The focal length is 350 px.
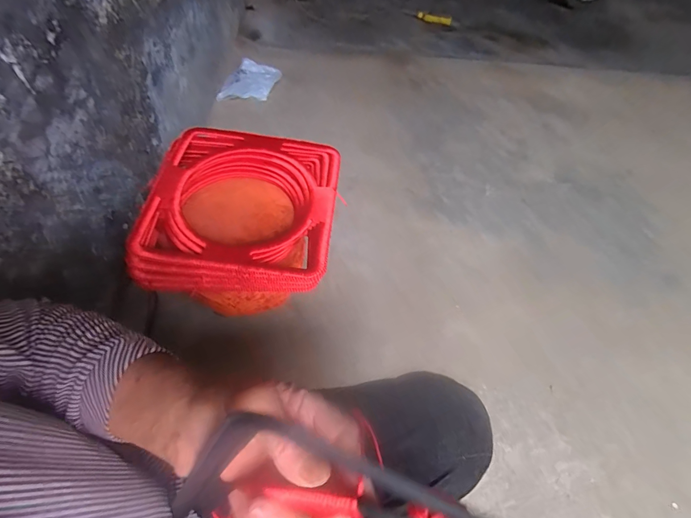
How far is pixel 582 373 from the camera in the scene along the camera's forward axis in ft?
2.846

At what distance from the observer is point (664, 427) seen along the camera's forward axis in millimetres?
791

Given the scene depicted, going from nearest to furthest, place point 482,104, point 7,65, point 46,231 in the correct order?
point 7,65
point 46,231
point 482,104

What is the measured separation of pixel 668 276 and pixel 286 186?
105.0cm

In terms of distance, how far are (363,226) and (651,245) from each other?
2.773 ft

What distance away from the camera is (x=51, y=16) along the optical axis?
566 mm

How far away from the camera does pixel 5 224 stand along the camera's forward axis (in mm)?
475

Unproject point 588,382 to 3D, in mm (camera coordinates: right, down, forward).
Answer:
(583, 296, 850)

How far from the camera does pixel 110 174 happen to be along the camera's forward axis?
707 mm

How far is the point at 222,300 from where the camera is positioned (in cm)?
71.6

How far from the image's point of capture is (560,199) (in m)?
1.165

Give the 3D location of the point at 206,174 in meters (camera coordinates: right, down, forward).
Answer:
(-0.288, -0.176, 0.729)

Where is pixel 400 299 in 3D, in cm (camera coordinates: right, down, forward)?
(14.9, 11.0, 95.4)

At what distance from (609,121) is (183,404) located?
1751 millimetres

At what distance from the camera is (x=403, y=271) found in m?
1.015

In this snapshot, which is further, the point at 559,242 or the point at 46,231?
the point at 559,242

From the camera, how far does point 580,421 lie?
0.803m

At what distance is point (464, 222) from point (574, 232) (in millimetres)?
323

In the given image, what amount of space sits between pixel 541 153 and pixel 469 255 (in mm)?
648

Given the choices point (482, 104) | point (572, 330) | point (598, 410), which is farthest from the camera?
point (482, 104)

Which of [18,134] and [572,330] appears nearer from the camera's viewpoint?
[18,134]

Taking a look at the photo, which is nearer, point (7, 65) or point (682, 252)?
point (7, 65)

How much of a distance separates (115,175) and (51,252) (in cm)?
24.3
